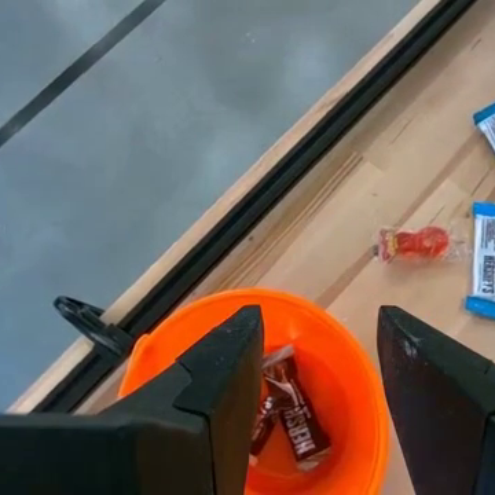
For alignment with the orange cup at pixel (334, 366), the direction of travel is right.
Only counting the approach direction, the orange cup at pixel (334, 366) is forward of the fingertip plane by 11.7 centimeters.
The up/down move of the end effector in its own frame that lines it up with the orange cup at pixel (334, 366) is 9.1 centimeters down.
